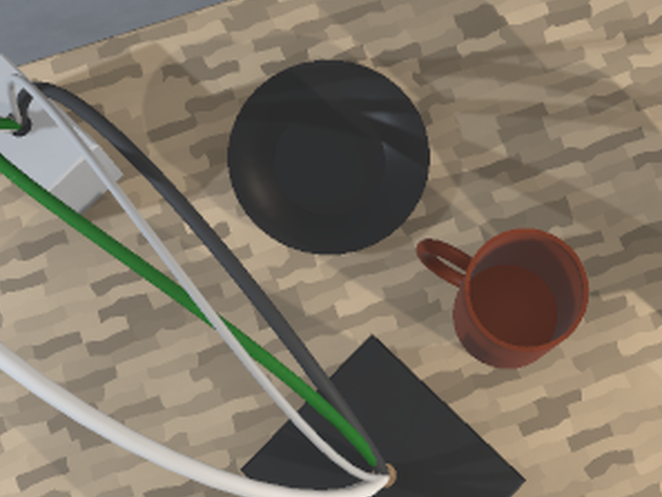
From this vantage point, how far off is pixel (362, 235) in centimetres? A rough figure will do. about 80 cm
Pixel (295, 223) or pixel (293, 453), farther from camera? pixel (295, 223)
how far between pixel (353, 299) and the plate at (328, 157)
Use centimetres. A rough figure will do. about 10 cm
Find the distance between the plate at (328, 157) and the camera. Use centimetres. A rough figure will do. about 82 cm
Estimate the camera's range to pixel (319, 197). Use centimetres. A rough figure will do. about 81 cm
